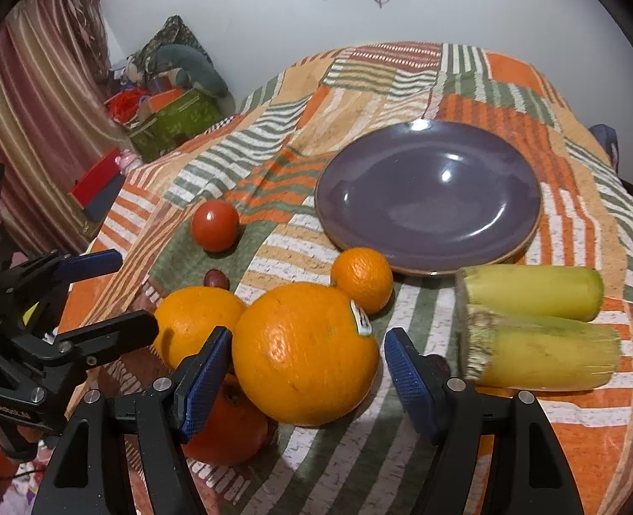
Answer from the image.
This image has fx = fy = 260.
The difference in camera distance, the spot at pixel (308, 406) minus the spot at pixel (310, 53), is -0.94 metres.
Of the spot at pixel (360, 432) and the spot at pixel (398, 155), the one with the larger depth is the spot at pixel (398, 155).
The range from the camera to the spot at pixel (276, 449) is 0.10 metres.
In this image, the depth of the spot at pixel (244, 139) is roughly 0.38 metres.
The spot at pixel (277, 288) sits 0.11 metres from the camera.
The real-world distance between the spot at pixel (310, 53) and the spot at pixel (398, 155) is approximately 1.23 metres.
